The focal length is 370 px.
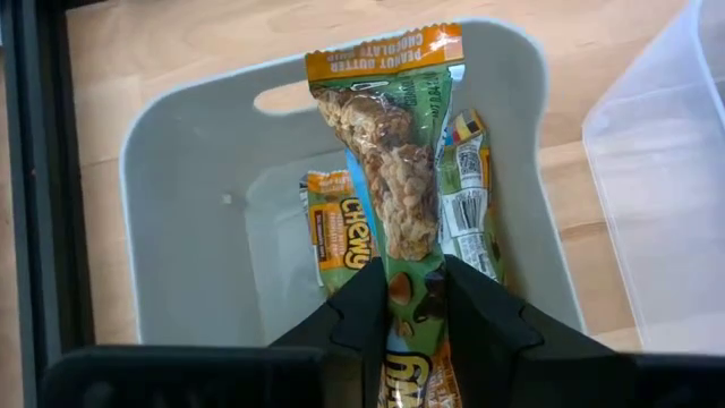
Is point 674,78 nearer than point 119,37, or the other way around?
point 674,78

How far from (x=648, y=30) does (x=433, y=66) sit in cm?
17.8

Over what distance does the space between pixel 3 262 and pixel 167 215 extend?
14.4 centimetres

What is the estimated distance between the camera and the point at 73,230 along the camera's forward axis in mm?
191

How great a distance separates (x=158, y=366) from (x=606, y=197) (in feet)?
0.681

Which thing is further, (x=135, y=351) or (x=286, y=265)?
(x=286, y=265)

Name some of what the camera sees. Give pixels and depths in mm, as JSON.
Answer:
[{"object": "wrapper", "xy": [414, 288], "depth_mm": 89}]

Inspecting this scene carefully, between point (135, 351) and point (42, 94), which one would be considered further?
point (42, 94)

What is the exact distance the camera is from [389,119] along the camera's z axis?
9.3cm

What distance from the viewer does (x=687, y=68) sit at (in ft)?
0.627

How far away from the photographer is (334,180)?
175 mm

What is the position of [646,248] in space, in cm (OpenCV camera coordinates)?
(14.0, 2.0, 18.1)

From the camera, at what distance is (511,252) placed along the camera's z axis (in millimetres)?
177

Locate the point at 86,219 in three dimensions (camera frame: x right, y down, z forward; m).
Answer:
(-0.152, 0.006, 0.198)

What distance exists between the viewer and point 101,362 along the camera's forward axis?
0.118 ft

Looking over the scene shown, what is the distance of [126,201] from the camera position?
0.113 m

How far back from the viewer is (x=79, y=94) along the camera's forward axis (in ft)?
0.682

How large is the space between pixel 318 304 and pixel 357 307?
113 mm
